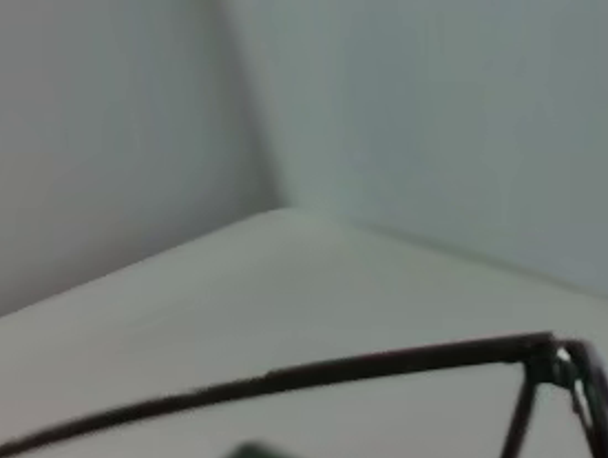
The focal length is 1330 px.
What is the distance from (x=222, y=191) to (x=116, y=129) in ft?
0.32

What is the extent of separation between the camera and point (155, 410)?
709 mm

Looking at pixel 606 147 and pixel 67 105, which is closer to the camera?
pixel 606 147

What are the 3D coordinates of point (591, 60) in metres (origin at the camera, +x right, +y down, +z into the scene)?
(0.135, -0.079, 0.622)

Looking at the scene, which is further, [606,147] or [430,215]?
[430,215]

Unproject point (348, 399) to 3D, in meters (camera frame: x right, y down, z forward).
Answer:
(0.022, 0.084, 0.670)

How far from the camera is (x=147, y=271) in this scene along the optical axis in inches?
36.98

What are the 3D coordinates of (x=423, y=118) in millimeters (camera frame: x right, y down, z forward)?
(71, -65, 788)

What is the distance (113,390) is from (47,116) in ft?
0.76

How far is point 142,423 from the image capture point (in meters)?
0.70

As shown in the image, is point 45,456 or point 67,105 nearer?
point 45,456

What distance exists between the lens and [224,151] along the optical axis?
3.196ft

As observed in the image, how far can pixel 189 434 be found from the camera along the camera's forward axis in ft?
2.22

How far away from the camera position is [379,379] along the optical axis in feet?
2.23

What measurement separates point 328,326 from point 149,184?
0.776 ft

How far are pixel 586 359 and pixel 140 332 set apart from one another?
0.31 metres

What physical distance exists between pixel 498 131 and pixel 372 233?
0.622 feet

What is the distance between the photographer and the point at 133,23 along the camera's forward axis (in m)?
0.91

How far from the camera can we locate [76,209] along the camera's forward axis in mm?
924

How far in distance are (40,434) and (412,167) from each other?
0.27 m

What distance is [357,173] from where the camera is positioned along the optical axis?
895 mm
